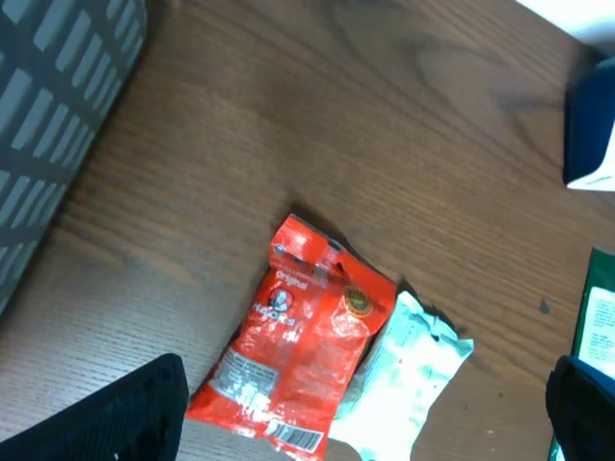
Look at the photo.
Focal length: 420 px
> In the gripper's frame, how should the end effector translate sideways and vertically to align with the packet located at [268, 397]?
left 68 mm and down 165 mm
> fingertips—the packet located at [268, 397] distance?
228 mm
